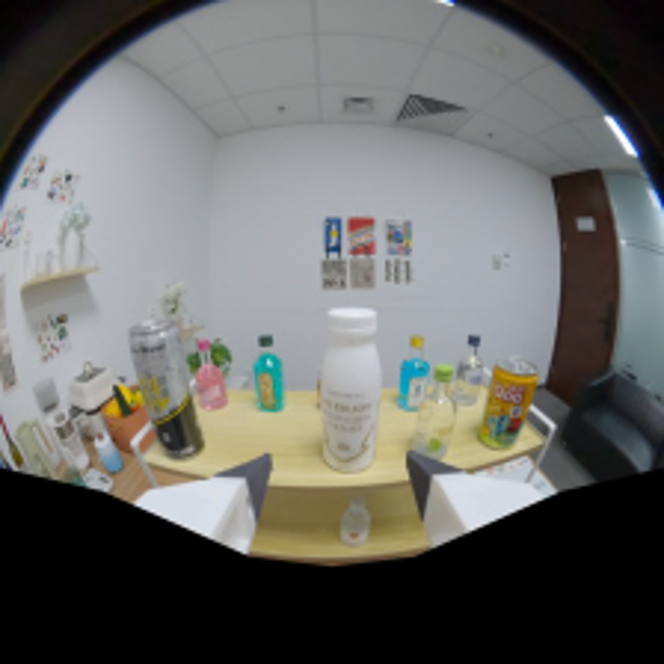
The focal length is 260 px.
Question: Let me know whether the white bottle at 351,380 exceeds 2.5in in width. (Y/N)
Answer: N

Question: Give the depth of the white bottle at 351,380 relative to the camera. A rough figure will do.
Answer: ~8in

